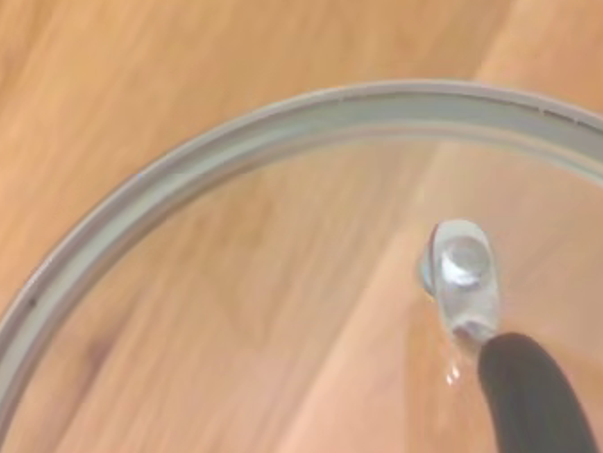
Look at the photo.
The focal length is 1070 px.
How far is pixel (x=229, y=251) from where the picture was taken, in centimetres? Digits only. 26.8
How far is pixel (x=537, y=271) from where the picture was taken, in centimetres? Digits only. 28.1
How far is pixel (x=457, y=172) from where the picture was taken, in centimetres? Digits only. 27.6
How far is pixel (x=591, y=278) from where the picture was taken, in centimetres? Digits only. 28.3
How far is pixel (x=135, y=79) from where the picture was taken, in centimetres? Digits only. 26.4
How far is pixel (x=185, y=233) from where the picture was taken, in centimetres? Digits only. 26.6
